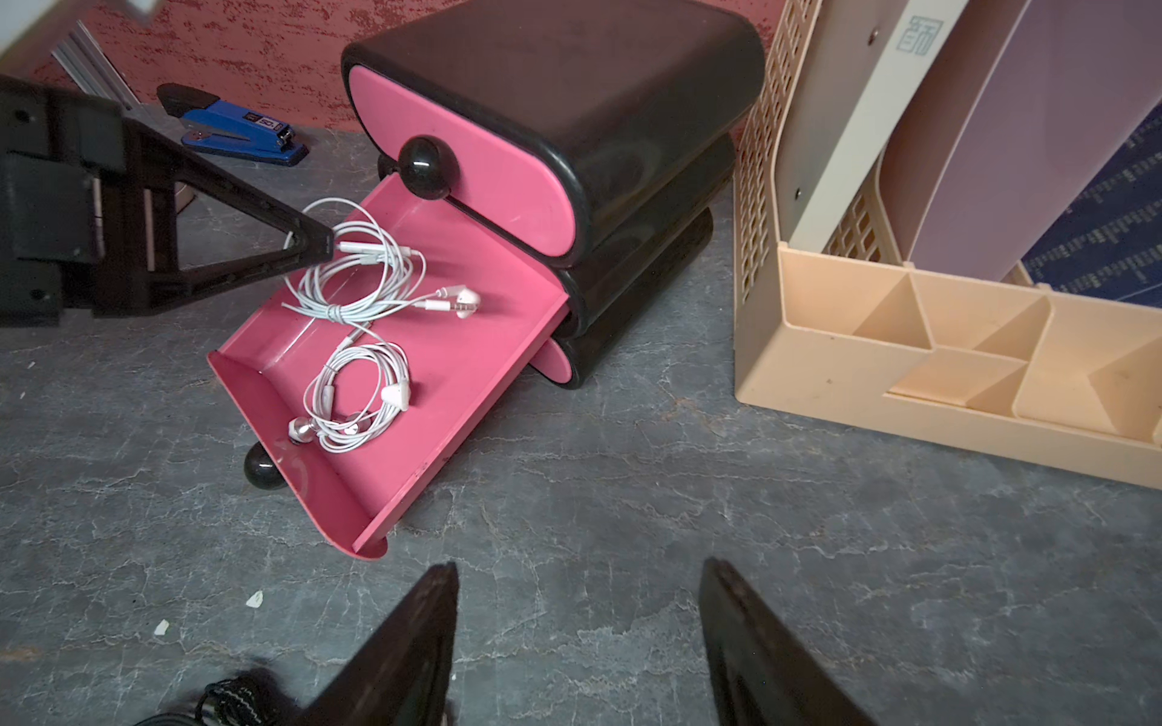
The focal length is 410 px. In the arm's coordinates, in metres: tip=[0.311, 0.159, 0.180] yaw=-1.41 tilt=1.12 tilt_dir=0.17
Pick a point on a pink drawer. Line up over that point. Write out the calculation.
Pink drawer: pixel (479, 339)
Spot straight below the gripper: (578, 648)
Offset right in the image ≈ -0.066 m
Offset up in the image ≈ 0.154 m
Image right, in the arm's axes = (cos(yaw), sin(yaw)) = (cos(-1.41), sin(-1.41)) = (0.160, -0.987)
Image up, in the arm's axes = (-sin(yaw), cos(yaw)) = (0.987, 0.160)
Move = offset right × image right + offset up × image up = -0.066 × (0.160, -0.987) + 0.154 × (0.987, 0.160) = (0.141, 0.090) m
New position = tip + move = (0.311, 0.159) + (0.141, 0.090) = (0.452, 0.249) m
Distance to move = √(0.141² + 0.090²) = 0.167 m
Lined up before the move (within 0.02 m)? 0.167 ≥ 0.02, so no
